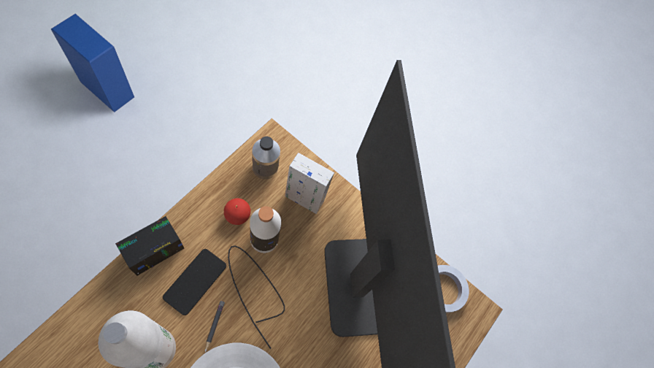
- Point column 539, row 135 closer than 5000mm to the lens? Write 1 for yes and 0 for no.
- 1
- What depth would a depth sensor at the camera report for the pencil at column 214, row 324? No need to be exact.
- about 1022mm
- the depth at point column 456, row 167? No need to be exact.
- about 2040mm
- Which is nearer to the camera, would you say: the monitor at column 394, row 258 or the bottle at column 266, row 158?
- the monitor
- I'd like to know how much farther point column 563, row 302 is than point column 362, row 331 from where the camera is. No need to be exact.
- about 806mm
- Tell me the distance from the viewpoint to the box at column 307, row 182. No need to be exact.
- about 1038mm
